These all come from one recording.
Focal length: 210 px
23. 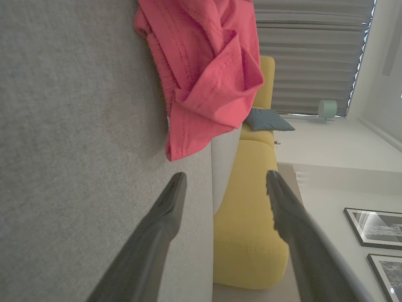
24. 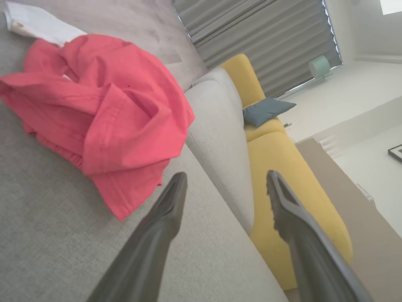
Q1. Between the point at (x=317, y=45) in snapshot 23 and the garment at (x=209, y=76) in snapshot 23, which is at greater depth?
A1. point at (x=317, y=45) in snapshot 23

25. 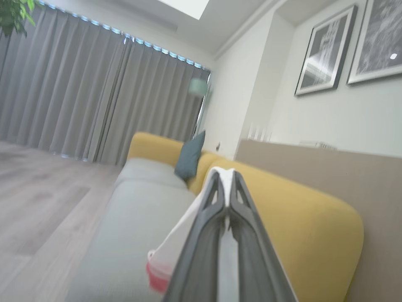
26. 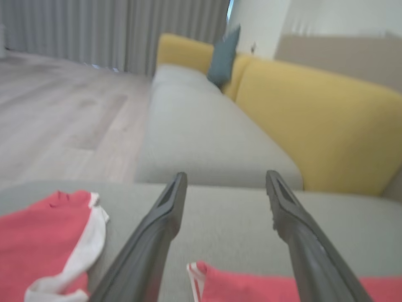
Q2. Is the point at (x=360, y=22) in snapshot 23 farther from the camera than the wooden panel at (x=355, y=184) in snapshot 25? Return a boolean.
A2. True

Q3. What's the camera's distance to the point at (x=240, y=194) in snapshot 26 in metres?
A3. 0.45

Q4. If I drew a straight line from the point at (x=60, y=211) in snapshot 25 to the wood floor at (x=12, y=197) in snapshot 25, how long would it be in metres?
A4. 0.37

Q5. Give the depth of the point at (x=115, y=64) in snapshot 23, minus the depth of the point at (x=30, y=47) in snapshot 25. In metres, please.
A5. -2.99

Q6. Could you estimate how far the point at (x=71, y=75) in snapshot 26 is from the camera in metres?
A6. 2.49

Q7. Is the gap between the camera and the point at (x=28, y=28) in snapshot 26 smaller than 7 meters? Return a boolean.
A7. True

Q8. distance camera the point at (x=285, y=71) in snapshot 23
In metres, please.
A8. 3.38

